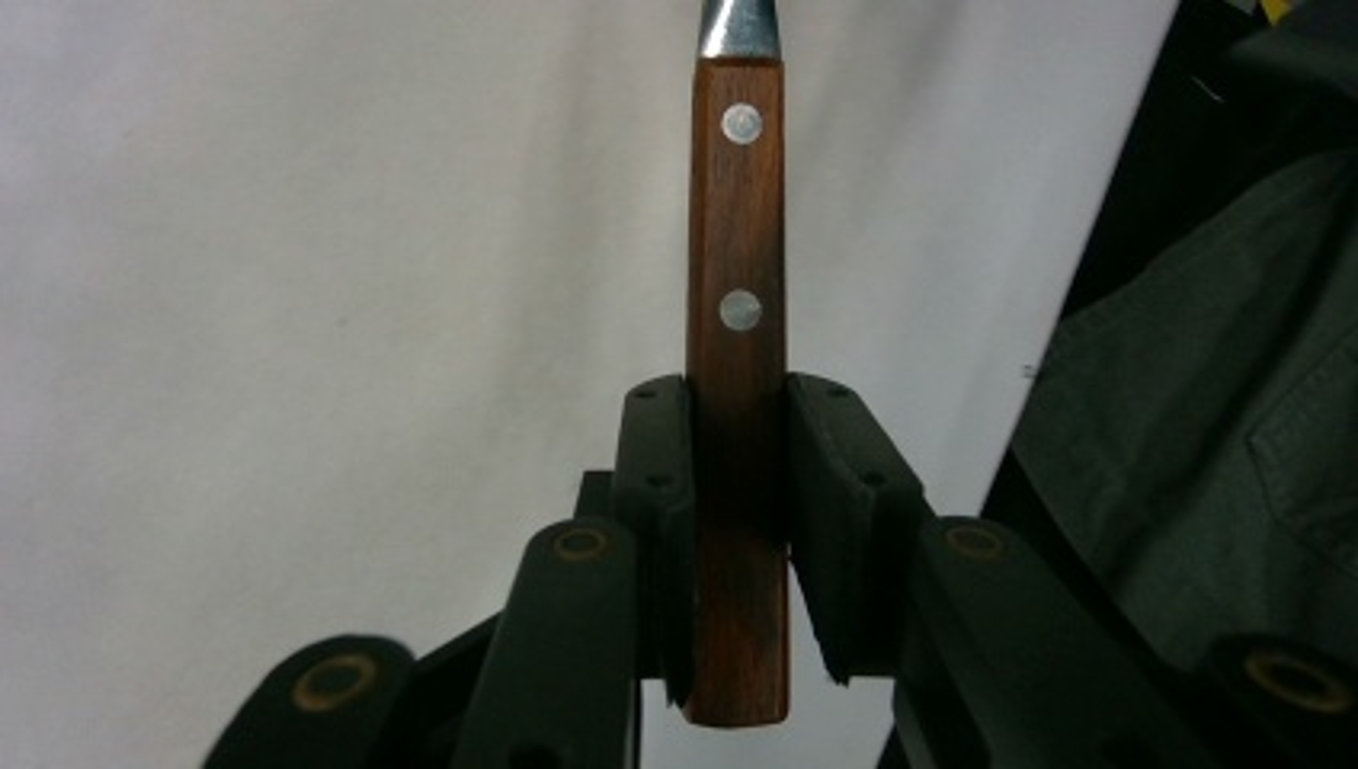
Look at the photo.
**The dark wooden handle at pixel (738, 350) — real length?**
83 millimetres.

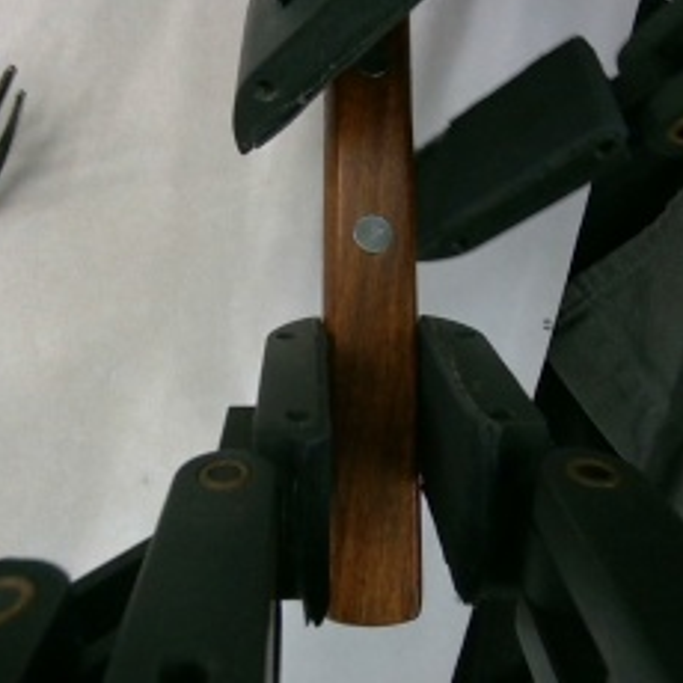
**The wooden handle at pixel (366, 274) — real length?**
75 millimetres.

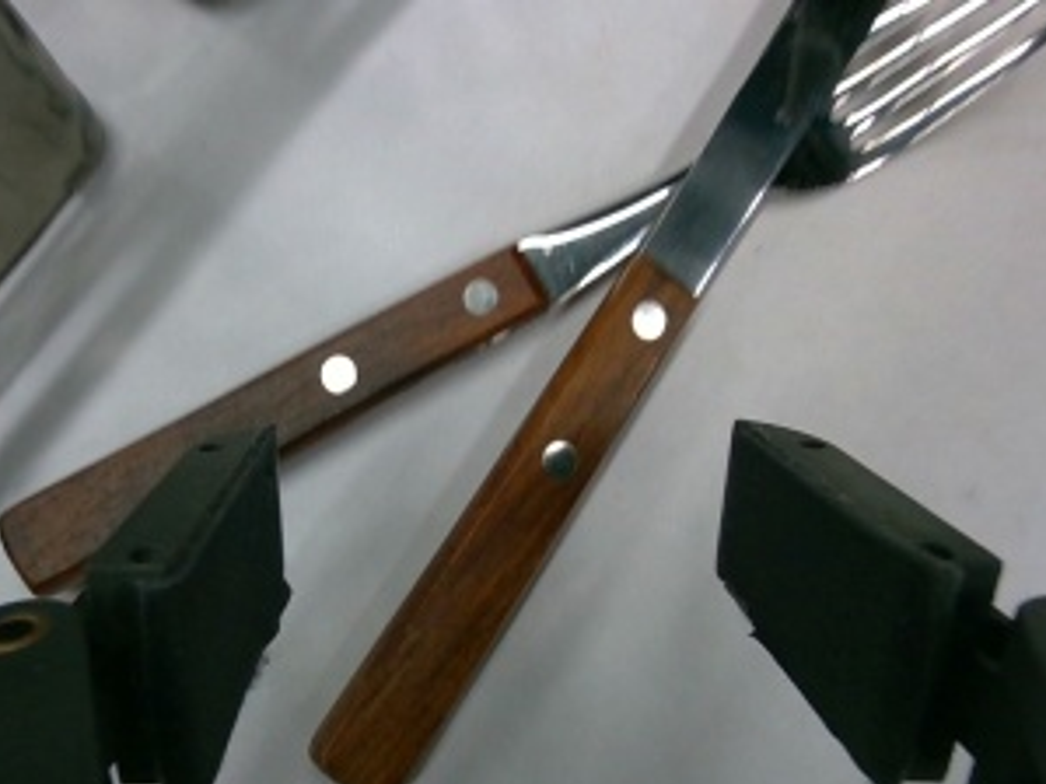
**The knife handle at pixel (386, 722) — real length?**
96 millimetres.

